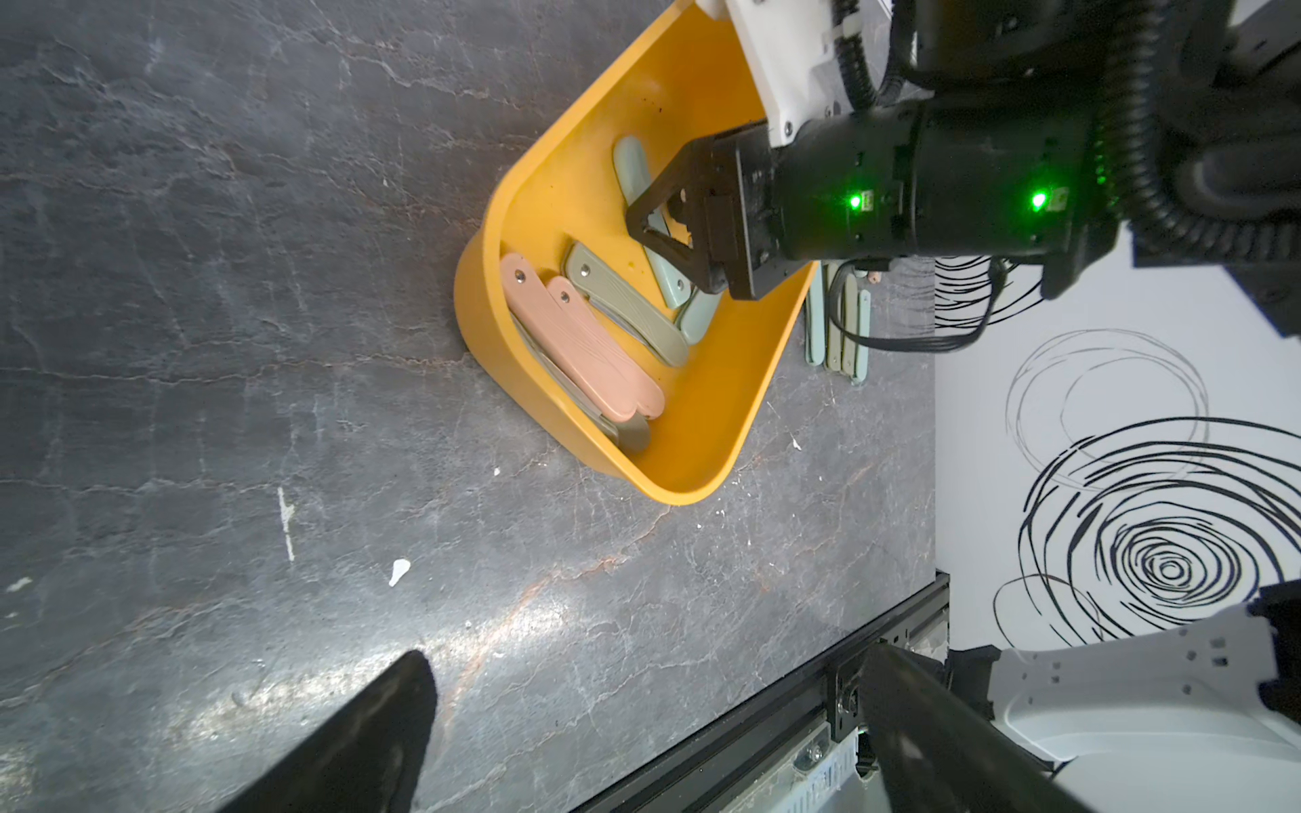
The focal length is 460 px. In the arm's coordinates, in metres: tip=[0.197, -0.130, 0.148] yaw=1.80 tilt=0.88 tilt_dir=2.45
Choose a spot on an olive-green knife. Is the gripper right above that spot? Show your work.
Olive-green knife: pixel (627, 303)
Where the gripper would land: (419, 542)
Offset right in the picture: about 0.110 m
Offset up in the picture: about 0.113 m
Picture right, in the arm's axes = (cos(yaw), sin(yaw)) = (cos(1.80), sin(1.80)) = (-0.227, 0.974)
Picture up, in the arm's axes = (-sin(yaw), cos(yaw)) = (-0.974, -0.227)
Move = offset right * picture right + offset up * picture up = 0.110 * (-0.227, 0.974) + 0.113 * (-0.974, -0.227) = (-0.135, 0.081) m
Goal = tip + move = (0.197, -0.130) + (-0.135, 0.081) = (0.062, -0.049) m
Length of the move = sqrt((-0.135)^2 + 0.081^2) = 0.157 m
Lined up (within 0.02 m)? 0.157 >= 0.02, so no
